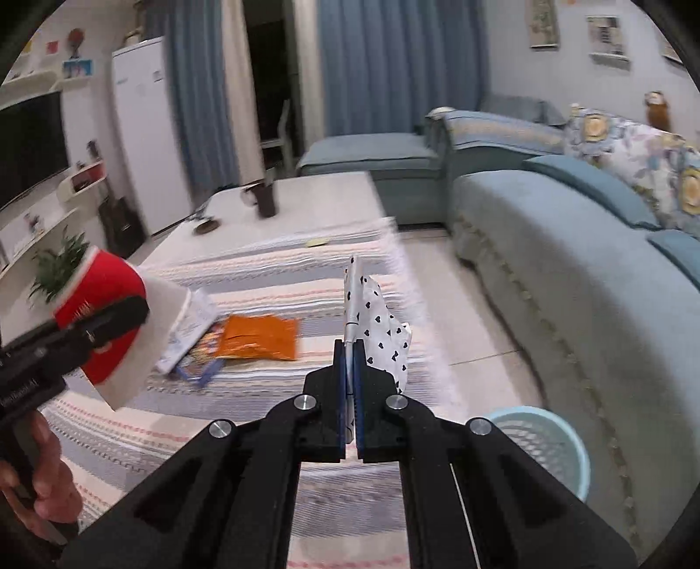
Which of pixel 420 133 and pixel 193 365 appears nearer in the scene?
pixel 193 365

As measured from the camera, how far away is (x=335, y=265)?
491mm

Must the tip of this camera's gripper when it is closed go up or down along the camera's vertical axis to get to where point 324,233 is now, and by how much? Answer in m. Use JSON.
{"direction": "up", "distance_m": 0.149}

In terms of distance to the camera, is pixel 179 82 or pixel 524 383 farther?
pixel 179 82

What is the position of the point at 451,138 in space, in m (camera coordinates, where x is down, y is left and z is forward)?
(-0.627, -0.441, 0.980)

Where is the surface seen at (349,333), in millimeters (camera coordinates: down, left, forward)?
(24, 0, 132)

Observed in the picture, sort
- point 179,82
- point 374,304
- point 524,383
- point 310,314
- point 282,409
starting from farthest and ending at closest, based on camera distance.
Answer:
1. point 179,82
2. point 524,383
3. point 310,314
4. point 374,304
5. point 282,409

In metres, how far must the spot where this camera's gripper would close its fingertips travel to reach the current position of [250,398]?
0.216

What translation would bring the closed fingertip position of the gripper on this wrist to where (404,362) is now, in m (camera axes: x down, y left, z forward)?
(0.010, -0.032, 0.025)

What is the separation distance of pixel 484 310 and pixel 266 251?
2.575ft

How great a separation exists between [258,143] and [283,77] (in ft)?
3.658

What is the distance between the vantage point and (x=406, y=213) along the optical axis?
4.473ft

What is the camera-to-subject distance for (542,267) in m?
0.580

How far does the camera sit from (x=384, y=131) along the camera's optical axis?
2.016 metres

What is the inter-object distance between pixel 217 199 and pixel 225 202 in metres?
0.116

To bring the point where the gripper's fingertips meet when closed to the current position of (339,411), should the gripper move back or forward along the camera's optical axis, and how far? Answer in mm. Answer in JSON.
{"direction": "back", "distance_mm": 48}

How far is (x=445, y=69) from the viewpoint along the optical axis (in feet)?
5.402

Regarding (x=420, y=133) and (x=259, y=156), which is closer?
(x=420, y=133)

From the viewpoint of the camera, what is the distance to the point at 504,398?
629mm

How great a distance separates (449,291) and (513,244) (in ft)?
1.167

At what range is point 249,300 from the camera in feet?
1.420

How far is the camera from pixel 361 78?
1727 mm

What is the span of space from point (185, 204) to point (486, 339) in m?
2.332

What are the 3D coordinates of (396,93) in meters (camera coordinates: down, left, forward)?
(-1.586, -0.390, 1.806)

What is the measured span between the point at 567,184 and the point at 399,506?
1152mm

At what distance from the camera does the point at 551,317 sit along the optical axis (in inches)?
21.76

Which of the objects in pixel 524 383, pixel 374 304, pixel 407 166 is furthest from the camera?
pixel 407 166
